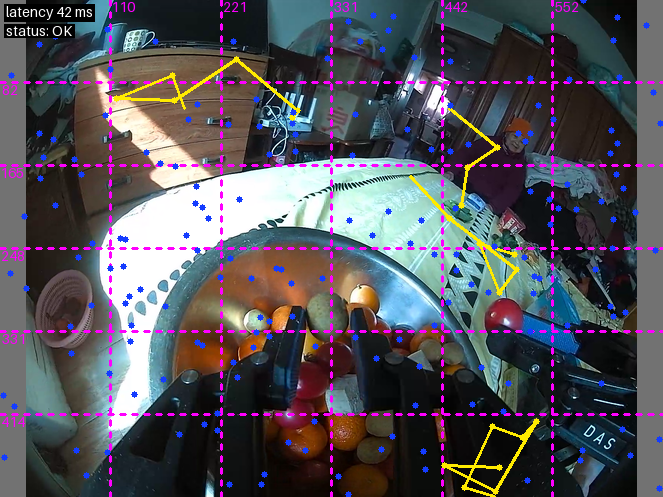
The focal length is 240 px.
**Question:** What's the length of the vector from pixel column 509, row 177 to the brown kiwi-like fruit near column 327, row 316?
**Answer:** 161.7 centimetres

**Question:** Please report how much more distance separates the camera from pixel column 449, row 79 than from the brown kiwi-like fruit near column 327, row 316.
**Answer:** 298.1 centimetres

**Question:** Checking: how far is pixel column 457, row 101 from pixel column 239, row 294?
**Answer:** 491.8 centimetres

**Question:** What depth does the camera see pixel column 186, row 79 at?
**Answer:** 51.2 centimetres

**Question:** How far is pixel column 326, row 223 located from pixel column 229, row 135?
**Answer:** 75.2 centimetres

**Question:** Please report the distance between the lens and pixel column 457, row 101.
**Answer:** 326.0 centimetres

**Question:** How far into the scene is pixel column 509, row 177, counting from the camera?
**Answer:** 112.3 centimetres

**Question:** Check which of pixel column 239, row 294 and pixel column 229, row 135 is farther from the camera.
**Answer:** Pixel column 229, row 135

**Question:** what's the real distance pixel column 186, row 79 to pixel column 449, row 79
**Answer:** 464.4 centimetres

